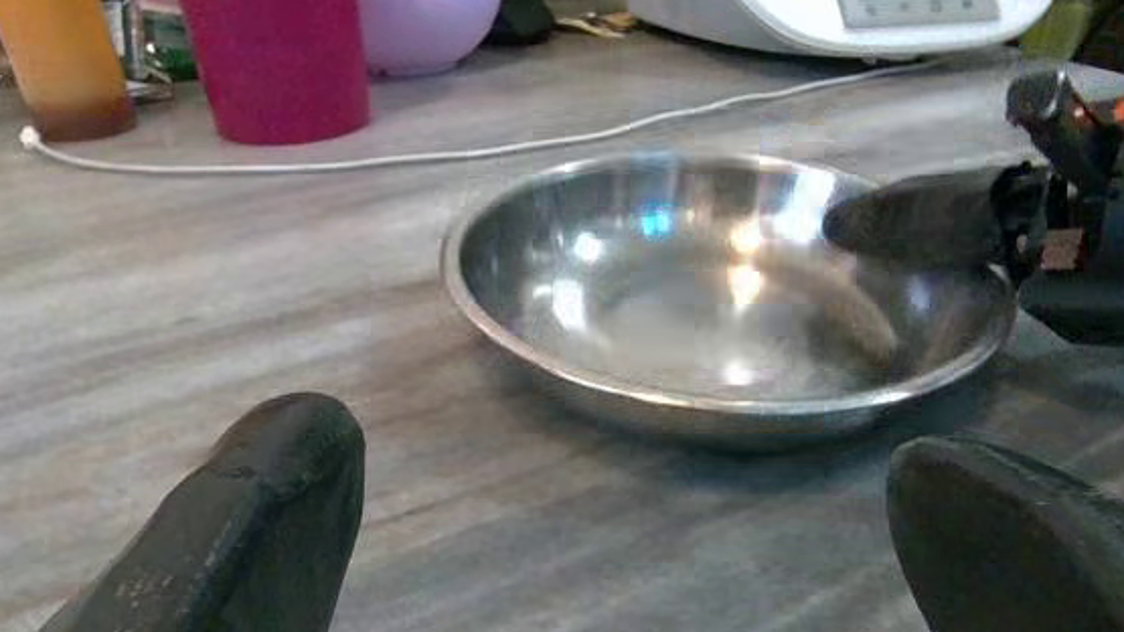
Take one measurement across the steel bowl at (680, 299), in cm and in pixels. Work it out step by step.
True span: about 14.6 cm
Endpoints: (449, 289), (1013, 314)
Span in pixels = sqrt((1013 - 449)^2 + (314 - 289)^2) = 565 px
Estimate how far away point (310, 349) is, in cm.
24.9
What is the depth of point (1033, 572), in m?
0.074
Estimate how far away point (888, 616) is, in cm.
16.3
